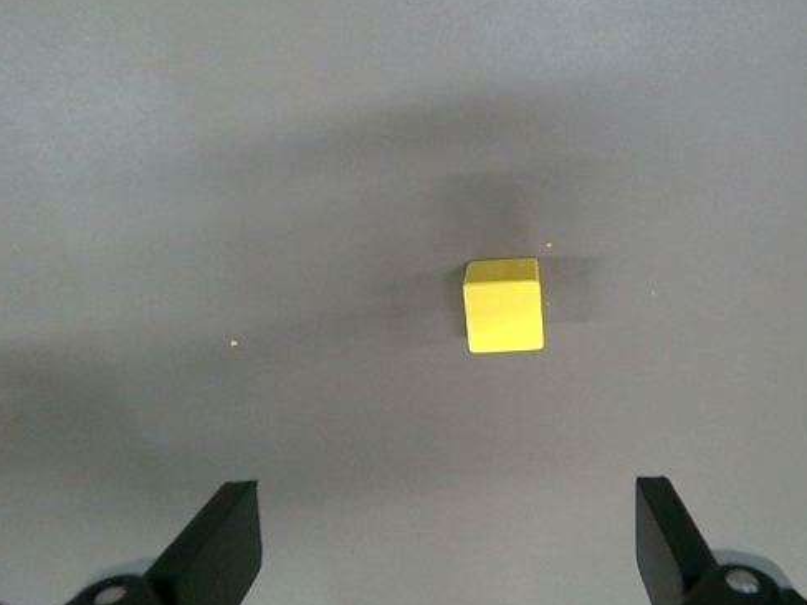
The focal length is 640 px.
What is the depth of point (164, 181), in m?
0.450
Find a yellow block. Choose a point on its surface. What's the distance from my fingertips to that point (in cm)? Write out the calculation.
Where the fingertips would meet: pixel (447, 490), depth ≈ 16.4 cm
Yellow block: pixel (503, 288), depth ≈ 41.6 cm
Ahead = object depth − fingertip depth = 41.6 − 16.4 = 25.2 cm
Right of the fingertips ≈ 2.0 cm
Down from the fingertips ≈ -3.9 cm
Distance = √(ahead² + right² + down²) = √(25.2² + 2.0² + (-3.9)²) = 25.6 cm
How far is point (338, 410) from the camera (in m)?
0.502
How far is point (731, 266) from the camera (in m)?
0.452
